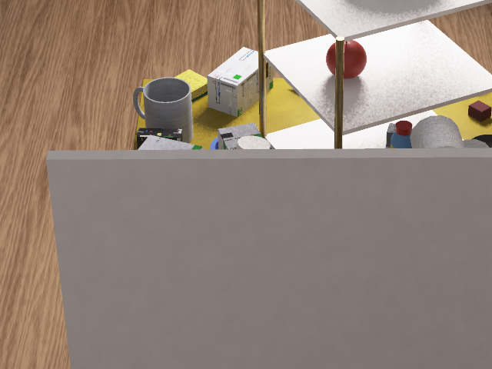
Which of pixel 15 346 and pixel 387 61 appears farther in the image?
pixel 15 346

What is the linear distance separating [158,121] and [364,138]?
1.259 ft

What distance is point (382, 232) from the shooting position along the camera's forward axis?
77.05 inches

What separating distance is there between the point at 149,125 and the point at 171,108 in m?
0.067

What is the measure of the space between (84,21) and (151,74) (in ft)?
1.223

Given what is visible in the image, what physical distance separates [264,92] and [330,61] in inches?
7.71

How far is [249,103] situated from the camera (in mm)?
2965

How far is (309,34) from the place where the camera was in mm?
4545

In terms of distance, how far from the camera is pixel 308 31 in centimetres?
455.6

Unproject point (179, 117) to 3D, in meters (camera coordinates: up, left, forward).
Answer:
(0.123, 0.122, 2.825)

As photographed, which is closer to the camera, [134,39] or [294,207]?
[294,207]

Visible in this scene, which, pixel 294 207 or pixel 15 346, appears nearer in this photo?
pixel 294 207

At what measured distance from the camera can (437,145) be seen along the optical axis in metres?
2.356

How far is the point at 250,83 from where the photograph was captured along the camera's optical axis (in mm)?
2942

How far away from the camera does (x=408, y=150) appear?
1.901 metres

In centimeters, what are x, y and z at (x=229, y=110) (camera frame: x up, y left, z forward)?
(14.2, 3.2, 294.5)

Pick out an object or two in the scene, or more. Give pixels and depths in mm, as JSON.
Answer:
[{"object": "block", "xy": [480, 111], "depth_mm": 2902}, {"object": "mug", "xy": [167, 105], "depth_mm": 2803}]

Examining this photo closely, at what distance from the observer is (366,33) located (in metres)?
2.469
